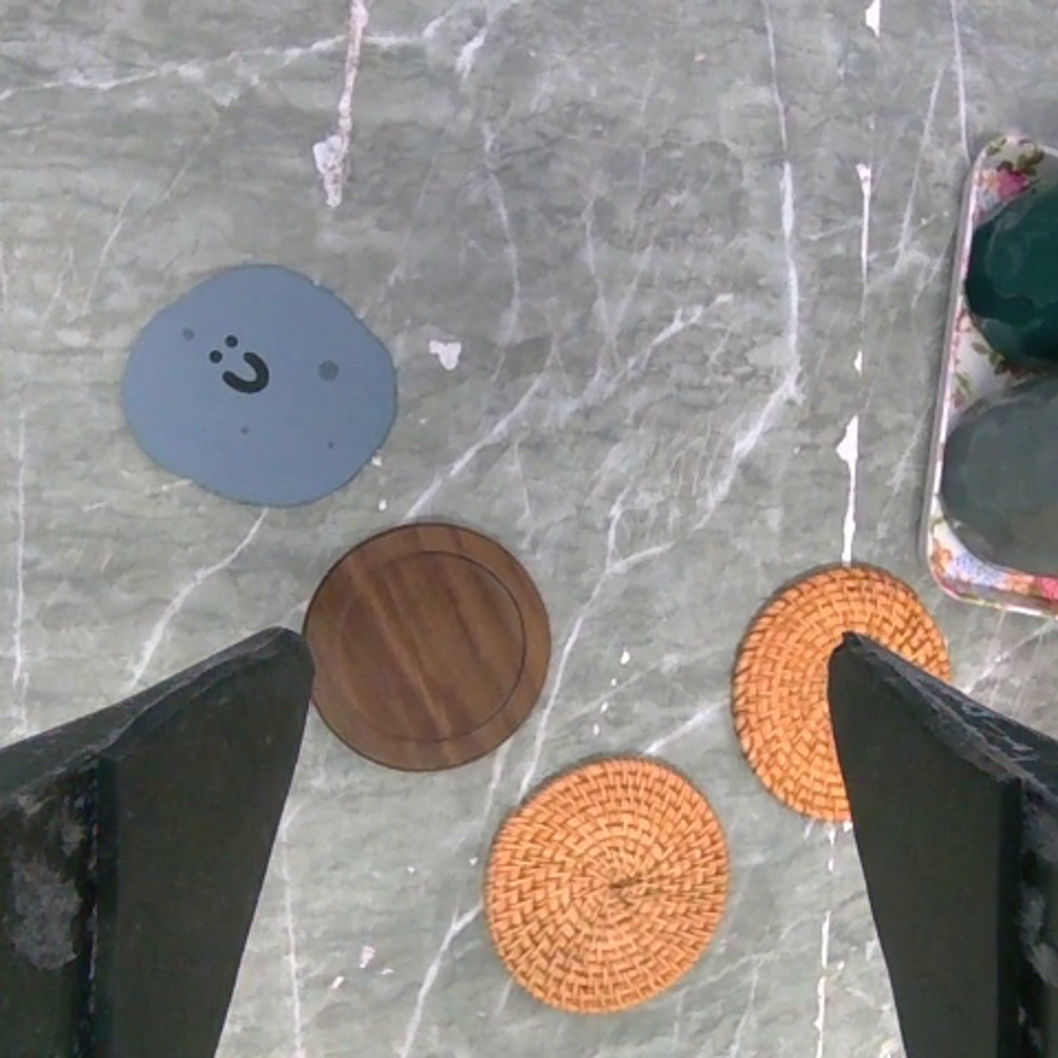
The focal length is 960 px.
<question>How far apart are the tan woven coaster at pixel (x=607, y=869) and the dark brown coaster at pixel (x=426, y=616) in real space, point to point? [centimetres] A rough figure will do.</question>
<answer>12 cm or so.</answer>
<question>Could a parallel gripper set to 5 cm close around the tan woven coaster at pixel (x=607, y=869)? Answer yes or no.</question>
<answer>no</answer>
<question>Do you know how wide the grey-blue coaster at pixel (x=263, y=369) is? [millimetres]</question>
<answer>Somewhere near 84 mm.</answer>
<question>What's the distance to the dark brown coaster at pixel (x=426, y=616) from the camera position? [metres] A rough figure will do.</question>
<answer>Its depth is about 0.35 m.</answer>
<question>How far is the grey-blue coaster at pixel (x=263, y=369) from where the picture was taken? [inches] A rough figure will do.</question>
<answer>It's 13 in away.</answer>
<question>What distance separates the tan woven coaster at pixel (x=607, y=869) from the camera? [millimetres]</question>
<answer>I'd say 368 mm.</answer>
